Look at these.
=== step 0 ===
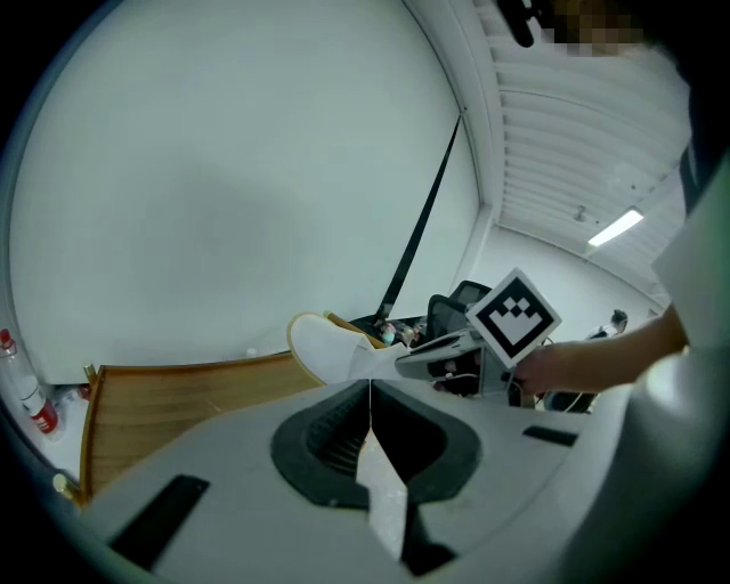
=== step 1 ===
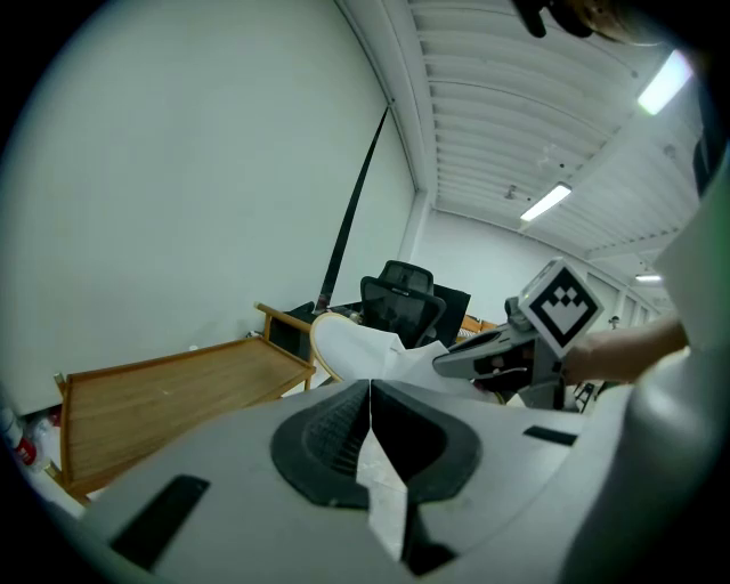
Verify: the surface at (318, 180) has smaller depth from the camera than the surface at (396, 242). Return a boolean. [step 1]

true

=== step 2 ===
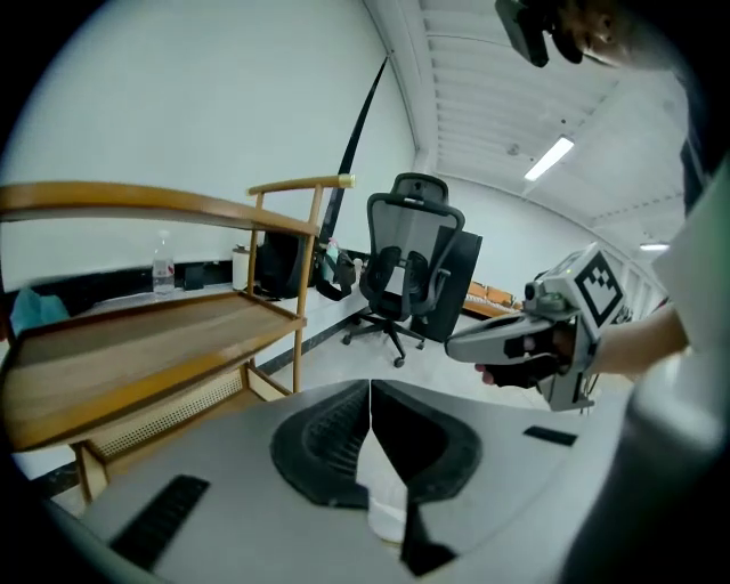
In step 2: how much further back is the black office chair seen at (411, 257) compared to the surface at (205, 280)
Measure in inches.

around 17.1 inches

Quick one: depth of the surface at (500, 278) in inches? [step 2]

around 118.4 inches

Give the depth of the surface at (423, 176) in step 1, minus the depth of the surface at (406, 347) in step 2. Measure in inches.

37.2 inches

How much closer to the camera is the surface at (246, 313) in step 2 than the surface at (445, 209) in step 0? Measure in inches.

38.0 inches

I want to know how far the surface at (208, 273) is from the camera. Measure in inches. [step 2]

around 21.5 inches

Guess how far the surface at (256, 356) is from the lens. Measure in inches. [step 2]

around 24.9 inches

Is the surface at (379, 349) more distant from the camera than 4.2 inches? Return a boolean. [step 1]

true

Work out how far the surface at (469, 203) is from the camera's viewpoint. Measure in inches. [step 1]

around 119.6 inches

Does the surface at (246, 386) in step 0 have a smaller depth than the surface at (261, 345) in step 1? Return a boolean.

true

